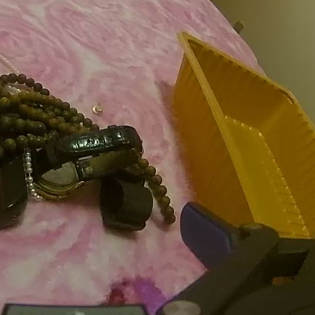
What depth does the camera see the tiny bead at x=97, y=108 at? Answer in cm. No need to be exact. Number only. 31
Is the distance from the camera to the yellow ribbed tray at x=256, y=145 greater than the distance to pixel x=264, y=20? No.
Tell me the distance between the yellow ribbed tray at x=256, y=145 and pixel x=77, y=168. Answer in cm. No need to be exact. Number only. 28
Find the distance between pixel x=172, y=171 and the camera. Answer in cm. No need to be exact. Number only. 32
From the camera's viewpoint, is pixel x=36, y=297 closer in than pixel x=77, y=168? Yes.
